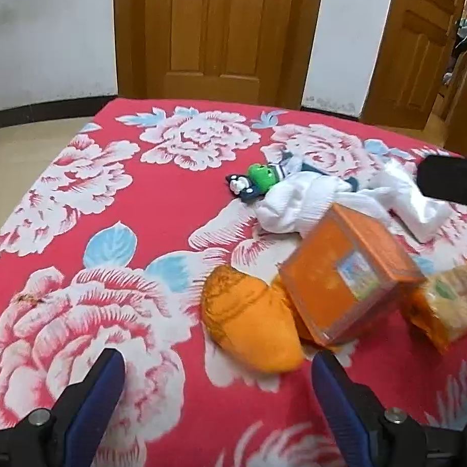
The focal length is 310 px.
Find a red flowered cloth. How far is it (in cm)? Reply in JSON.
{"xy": [134, 220], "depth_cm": 19.3}
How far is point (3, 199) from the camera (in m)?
1.027
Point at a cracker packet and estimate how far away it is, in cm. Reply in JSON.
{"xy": [459, 304], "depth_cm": 14.0}
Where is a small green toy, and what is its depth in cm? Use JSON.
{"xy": [261, 175], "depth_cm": 20.7}
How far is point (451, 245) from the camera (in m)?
0.206
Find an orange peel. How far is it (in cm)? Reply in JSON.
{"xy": [251, 322], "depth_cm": 12.6}
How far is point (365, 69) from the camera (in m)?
1.238
